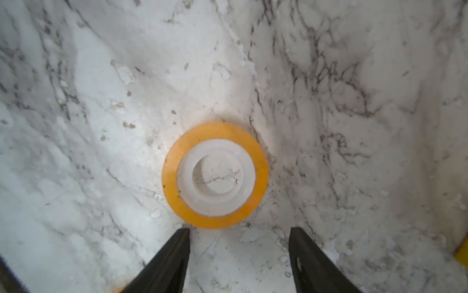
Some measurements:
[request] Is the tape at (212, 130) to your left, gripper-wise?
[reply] yes
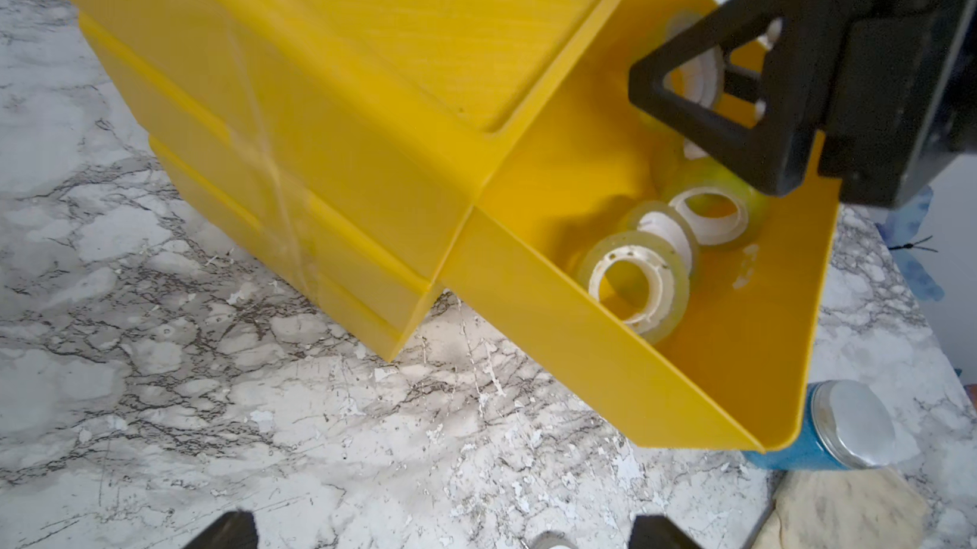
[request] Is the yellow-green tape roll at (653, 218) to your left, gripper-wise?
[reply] no
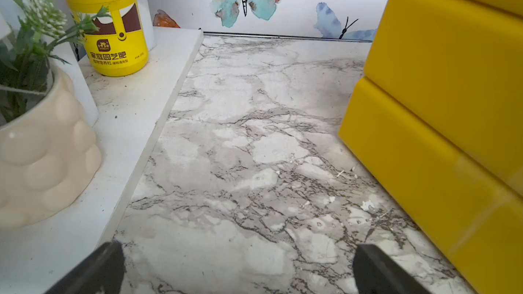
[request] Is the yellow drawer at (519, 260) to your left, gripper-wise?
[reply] no
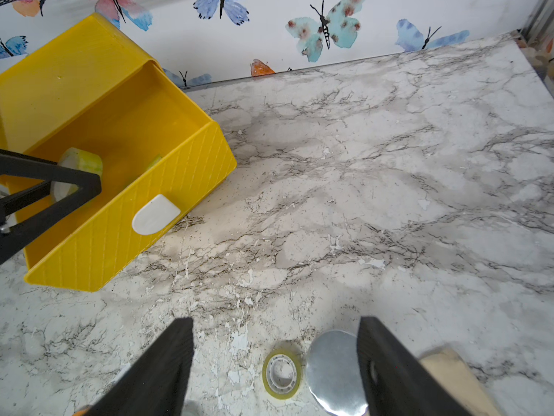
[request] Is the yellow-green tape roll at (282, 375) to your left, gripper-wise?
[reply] no
